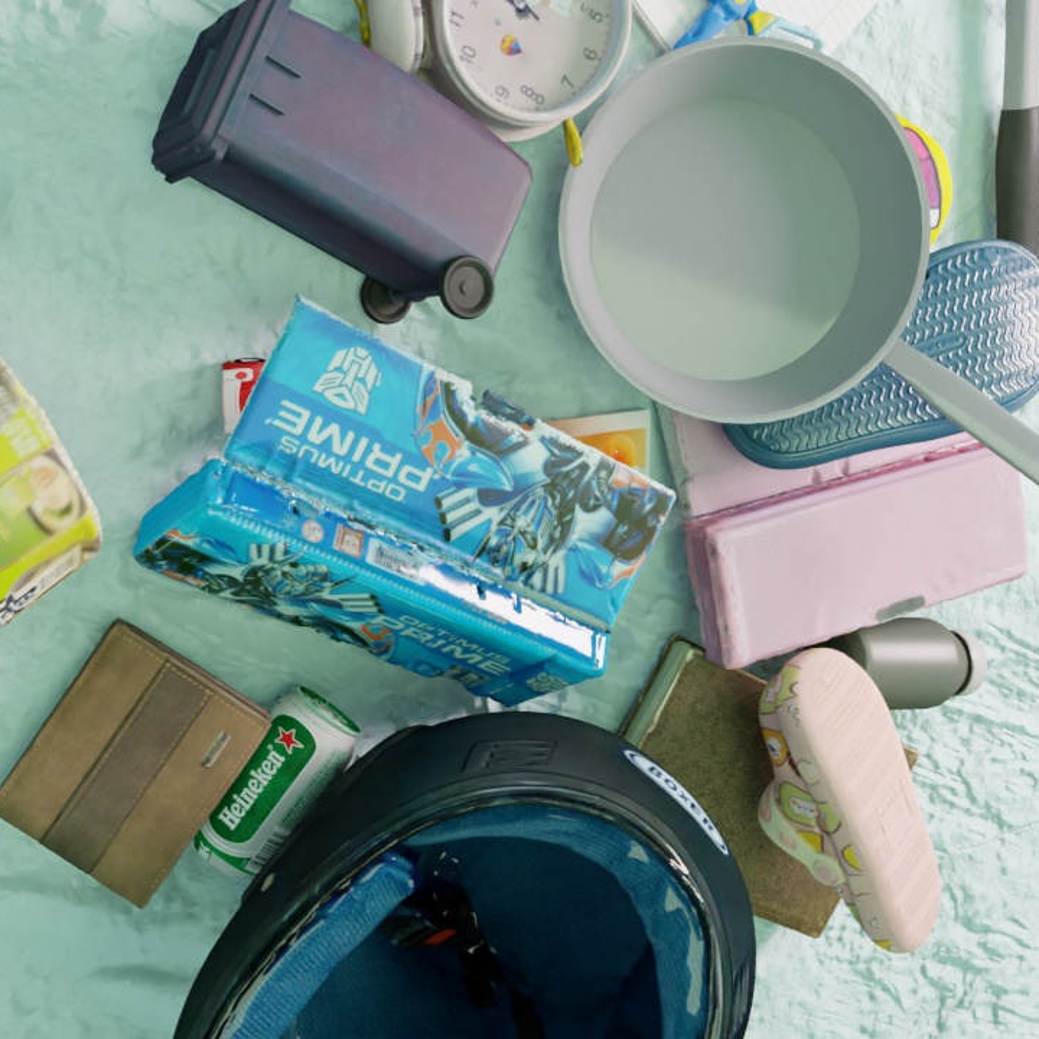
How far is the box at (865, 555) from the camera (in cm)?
79.7
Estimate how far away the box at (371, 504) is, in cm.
67.2
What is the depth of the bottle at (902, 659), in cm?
84.9
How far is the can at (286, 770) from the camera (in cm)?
71.5
